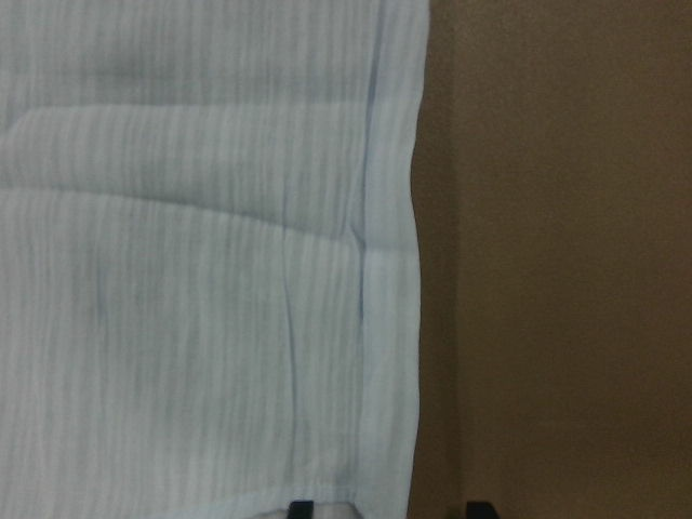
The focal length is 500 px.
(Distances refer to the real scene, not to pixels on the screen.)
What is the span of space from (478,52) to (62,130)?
0.13 meters

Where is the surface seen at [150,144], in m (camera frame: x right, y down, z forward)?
(-0.062, -0.036, 0.158)

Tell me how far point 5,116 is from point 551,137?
17.4 centimetres

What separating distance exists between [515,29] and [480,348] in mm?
101

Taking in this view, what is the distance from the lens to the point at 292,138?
0.16 meters

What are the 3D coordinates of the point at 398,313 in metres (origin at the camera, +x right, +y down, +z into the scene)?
(0.016, 0.017, 0.156)

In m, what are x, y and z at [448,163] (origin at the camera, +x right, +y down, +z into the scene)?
(0.032, -0.030, 0.158)

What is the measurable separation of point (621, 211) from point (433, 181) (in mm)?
60

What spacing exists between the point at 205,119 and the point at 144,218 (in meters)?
0.04

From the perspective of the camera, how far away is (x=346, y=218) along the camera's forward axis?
0.16 metres

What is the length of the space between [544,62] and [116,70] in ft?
0.45

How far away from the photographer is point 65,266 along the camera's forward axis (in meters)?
0.16

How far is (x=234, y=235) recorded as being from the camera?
0.519ft

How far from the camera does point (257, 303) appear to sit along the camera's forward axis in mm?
158

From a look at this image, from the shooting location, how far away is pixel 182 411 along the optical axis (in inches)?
6.29

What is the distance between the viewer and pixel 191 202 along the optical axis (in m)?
0.16

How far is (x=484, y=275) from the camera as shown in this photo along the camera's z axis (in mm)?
158

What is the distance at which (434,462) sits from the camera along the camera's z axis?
15.8 centimetres
